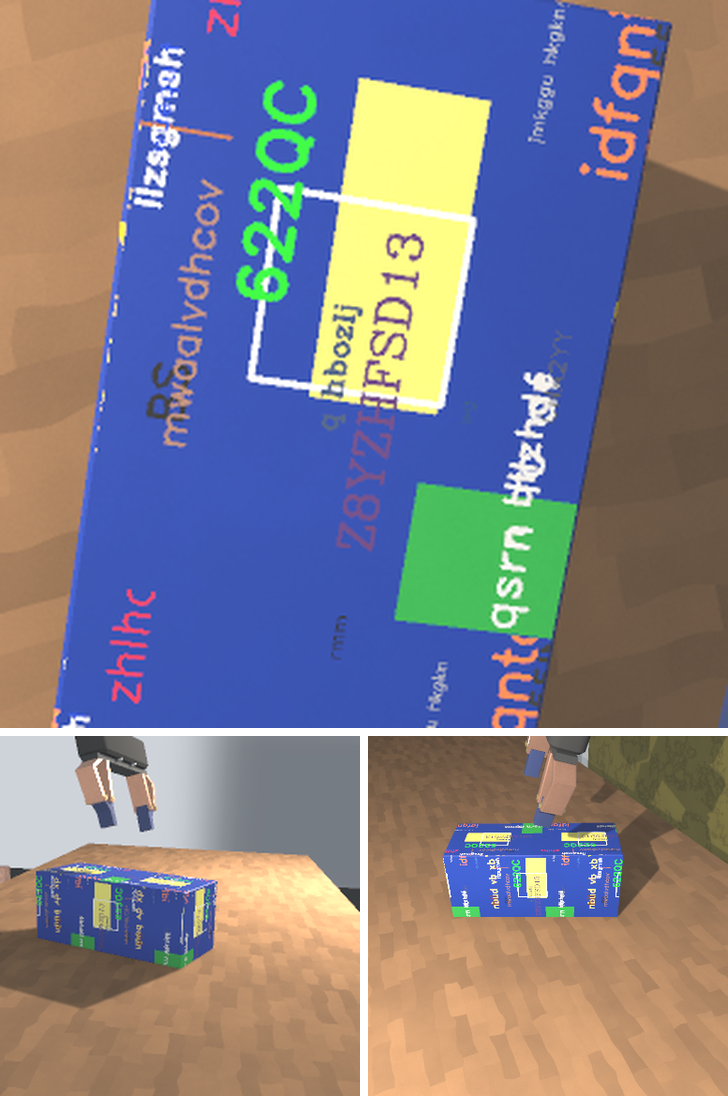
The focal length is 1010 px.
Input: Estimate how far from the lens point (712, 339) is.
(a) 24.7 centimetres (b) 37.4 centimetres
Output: a
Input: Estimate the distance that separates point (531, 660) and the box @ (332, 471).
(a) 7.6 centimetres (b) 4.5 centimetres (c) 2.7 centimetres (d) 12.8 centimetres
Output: b
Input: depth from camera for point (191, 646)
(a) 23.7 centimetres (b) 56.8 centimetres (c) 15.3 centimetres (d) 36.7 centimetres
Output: c
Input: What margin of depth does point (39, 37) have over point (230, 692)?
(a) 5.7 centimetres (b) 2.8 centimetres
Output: a
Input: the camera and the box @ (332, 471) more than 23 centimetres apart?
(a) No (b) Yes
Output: a
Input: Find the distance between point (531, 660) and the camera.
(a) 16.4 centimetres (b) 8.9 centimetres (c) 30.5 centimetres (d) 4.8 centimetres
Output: a
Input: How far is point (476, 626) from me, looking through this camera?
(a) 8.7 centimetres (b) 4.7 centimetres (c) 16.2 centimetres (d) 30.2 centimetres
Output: c
